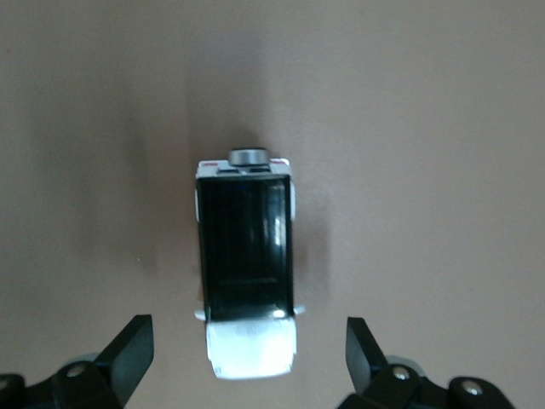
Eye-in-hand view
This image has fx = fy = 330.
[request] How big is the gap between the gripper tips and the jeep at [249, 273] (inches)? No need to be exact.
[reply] 1 in
